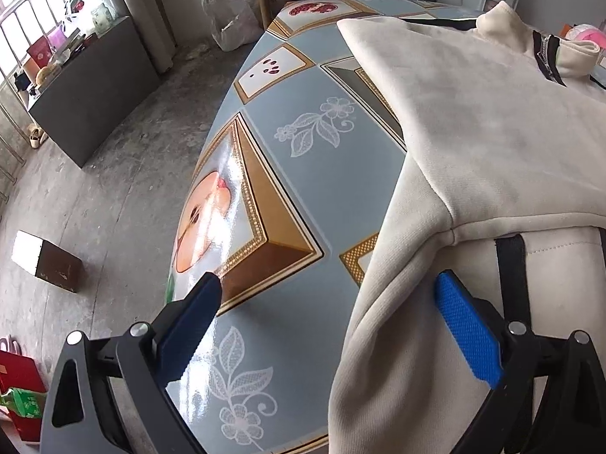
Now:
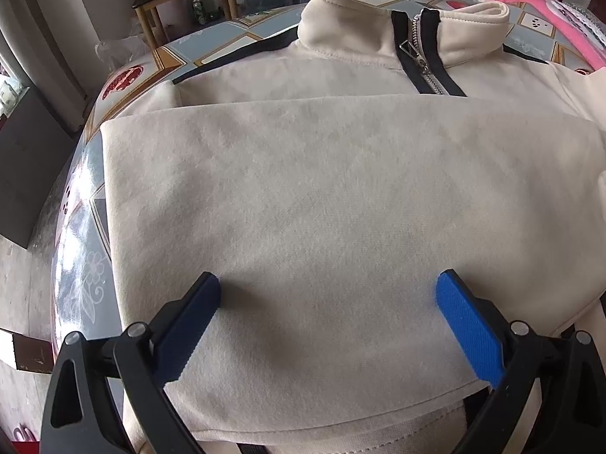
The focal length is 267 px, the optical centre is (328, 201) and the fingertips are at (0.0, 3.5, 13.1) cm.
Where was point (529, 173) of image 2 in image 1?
out of view
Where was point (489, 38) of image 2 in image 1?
[585, 64]
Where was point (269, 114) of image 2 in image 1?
[481, 61]
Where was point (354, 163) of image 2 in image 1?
[530, 101]
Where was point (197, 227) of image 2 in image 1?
[457, 97]
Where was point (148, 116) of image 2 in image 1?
[397, 28]
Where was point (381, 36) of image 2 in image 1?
[526, 43]
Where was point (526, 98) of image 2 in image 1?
[603, 110]
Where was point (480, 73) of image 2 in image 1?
[577, 87]
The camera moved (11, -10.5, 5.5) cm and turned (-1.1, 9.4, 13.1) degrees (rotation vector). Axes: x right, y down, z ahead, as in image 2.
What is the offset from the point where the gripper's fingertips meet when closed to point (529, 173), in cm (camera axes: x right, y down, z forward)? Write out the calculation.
In image 1: out of view, so can't triangulate
Estimated depth ~ 14.3 cm
Right of the camera ~ 13.7 cm
Down from the camera ~ -1.9 cm
From the fingertips = (right, down, depth) - fingertips = (13.7, -1.9, 14.3) - (0.0, 3.5, 13.1) = (13.7, -5.4, 1.2) cm
Would the fingertips close on that exact spot? no
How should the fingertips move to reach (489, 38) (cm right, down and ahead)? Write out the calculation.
In image 1: (585, 64)
Lens distortion: too large to triangulate
Estimated depth ~ 17.7 cm
Right of the camera ~ 14.8 cm
Down from the camera ~ -15.0 cm
From the fingertips = (right, down, depth) - fingertips = (14.8, -15.0, 17.7) - (0.0, 3.5, 13.1) = (14.8, -18.5, 4.6) cm
Would the fingertips close on that exact spot? no
